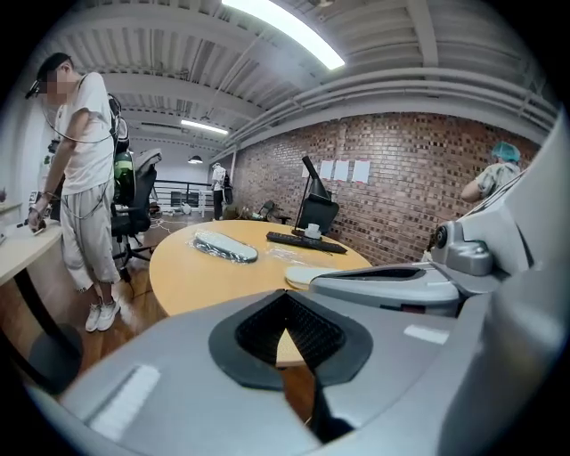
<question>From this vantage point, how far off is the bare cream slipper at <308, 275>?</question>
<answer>Around 383 mm.</answer>
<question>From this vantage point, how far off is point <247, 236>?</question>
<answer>Around 712 mm.</answer>
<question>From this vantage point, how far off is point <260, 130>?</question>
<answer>Around 3316 mm.</answer>
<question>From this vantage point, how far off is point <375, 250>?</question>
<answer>Around 1506 mm.</answer>
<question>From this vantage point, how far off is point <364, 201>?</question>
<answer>Around 1596 mm.</answer>
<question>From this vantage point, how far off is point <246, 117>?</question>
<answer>Around 2541 mm.</answer>
